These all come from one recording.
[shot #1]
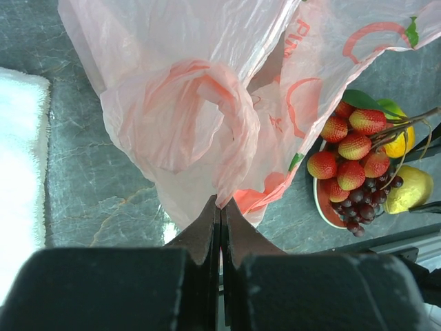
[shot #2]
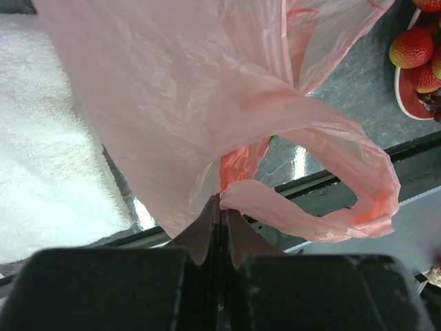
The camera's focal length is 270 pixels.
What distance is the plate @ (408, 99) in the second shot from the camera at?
0.351 meters
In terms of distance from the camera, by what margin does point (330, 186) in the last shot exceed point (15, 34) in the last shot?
0.261 meters
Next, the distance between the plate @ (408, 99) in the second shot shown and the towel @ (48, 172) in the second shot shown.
0.415 meters
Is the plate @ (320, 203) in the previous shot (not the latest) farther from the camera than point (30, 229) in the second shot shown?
yes
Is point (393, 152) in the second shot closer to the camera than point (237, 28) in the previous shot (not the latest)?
no
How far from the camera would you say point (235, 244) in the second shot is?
0.082 meters
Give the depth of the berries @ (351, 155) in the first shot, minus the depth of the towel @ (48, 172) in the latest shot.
0.146 meters
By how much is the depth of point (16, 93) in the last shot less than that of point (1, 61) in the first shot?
0.048 meters
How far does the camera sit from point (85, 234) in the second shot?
0.256 meters
